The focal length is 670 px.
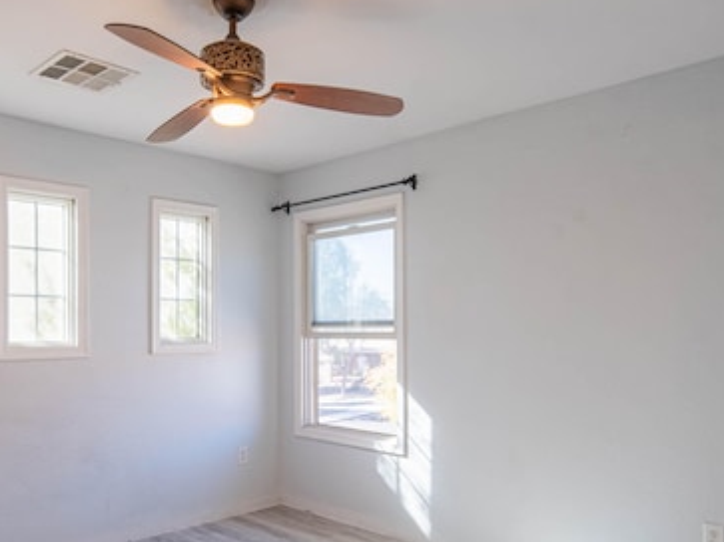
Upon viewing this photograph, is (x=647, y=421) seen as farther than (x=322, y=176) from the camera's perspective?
No

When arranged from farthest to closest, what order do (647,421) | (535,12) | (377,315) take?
(377,315)
(647,421)
(535,12)

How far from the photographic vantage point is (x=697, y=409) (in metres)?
3.16

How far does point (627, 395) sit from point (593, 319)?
16.3 inches

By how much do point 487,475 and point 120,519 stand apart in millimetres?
2317

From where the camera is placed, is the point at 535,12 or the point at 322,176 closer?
the point at 535,12

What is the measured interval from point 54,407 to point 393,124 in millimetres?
2630

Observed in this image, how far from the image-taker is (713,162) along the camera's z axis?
3197 mm

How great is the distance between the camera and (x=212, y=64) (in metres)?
2.43

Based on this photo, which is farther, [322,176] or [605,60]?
[322,176]

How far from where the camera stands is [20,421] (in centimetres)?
367

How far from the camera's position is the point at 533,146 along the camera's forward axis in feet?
12.5

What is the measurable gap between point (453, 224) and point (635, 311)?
1.20 metres

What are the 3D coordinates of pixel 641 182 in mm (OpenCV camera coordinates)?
(1350, -421, 3417)

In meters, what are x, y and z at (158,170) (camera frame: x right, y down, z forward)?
(-1.37, -0.67, 4.50)

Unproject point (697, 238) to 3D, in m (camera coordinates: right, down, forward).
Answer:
(1.53, -0.14, 3.22)

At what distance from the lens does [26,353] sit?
12.2 feet

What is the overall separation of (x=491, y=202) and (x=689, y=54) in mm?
1208

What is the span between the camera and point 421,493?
417 cm

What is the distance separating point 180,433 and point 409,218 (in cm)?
213

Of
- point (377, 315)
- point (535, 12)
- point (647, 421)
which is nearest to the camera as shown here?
point (535, 12)

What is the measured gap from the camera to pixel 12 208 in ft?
12.5

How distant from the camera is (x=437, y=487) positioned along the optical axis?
4.09 metres
